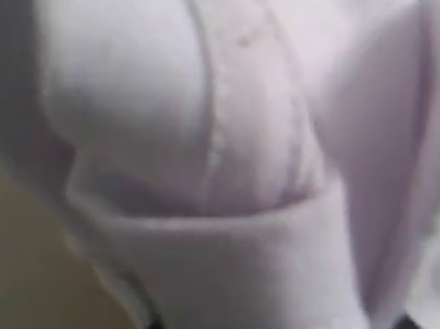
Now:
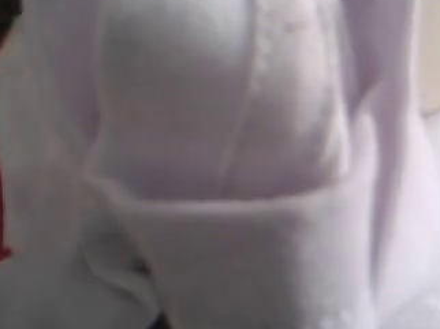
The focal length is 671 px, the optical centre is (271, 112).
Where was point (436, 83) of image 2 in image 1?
out of view
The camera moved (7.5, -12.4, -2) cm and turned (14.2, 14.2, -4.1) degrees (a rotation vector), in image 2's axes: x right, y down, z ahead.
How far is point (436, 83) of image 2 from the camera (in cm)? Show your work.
Same point in image 1: out of view, so can't triangulate
Depth ≈ 45.1 cm
